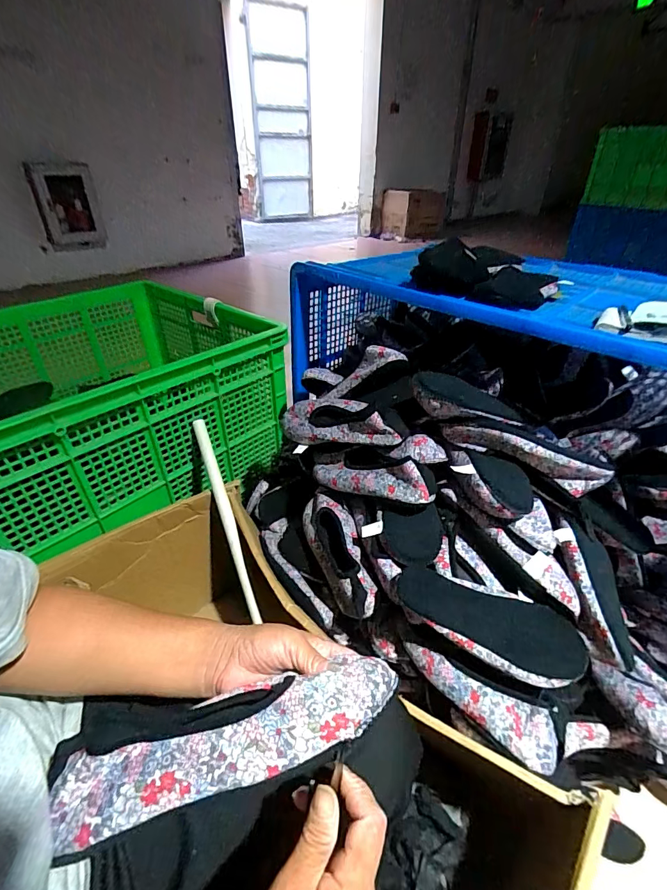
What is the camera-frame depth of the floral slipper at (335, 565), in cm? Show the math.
Edges: (317, 494), (361, 621)
True size across the line of sight ≈ 21.9 cm
Apparent size = √((361 − 317)² + (621 − 494)²) = 134 px
Focal length ≈ 410 px
Depth = focal length × true size ÷ apparent size = 410 × 21.9 ÷ 134 = 67.0 cm
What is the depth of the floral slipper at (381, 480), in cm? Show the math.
Edges: (313, 464), (435, 486)
True size across the line of sight ≈ 20.8 cm
Apparent size = √((435 − 313)² + (486 − 464)²) = 124 px
Depth = focal length × true size ÷ apparent size = 410 × 20.8 ÷ 124 = 68.8 cm
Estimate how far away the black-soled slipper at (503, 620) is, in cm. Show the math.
Edges: (397, 578), (587, 669)
True size across the line of sight ≈ 28.4 cm
Apparent size = √((587 − 397)² + (669 − 578)²) = 211 px
Depth = focal length × true size ÷ apparent size = 410 × 28.4 ÷ 211 = 55.2 cm
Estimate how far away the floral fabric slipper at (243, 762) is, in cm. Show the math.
Edges: (50, 811), (396, 682)
True size across the line of sight ≈ 26.9 cm
Apparent size = √((396 − 50)² + (811 − 682)²) = 369 px
Depth = focal length × true size ÷ apparent size = 410 × 26.9 ÷ 369 = 29.9 cm
